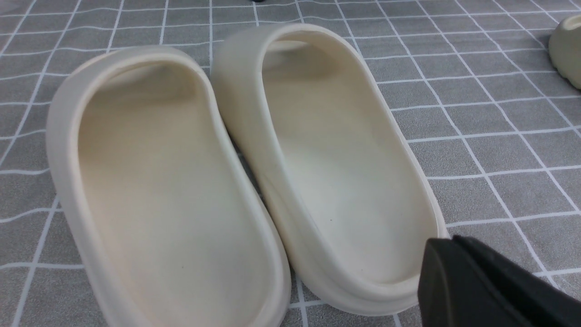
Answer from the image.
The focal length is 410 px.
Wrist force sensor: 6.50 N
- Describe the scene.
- Two beige, oblong, hollow objects with thick rounded rims sit side by side on a grey surface with a pale grid pattern. Part of another beige object shows at the upper right edge. A dark gripper part is visible at the lower right.
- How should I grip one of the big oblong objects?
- Pinch it across its raised rim, with one finger inside the hollow and one outside.
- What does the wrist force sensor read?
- The wrist force sensor reads 6.50 N.
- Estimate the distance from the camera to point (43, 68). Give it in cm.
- 35.5 cm
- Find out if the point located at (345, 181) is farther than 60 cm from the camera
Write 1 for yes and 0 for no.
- 0
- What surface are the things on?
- A grey surface with pale grid lines
